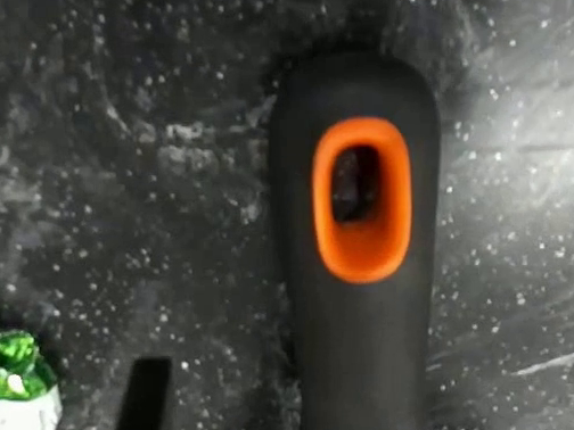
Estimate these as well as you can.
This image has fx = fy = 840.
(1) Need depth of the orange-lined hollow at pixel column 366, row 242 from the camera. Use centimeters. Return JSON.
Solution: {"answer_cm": 18.5}
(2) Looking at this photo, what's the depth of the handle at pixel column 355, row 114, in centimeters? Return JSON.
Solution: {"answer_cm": 16.8}
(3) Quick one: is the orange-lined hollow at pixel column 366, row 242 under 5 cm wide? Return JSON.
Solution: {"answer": true}
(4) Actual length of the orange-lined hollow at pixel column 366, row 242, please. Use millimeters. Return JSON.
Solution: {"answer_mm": 36}
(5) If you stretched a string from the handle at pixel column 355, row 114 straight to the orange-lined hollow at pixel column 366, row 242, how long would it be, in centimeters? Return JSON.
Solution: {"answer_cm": 3.0}
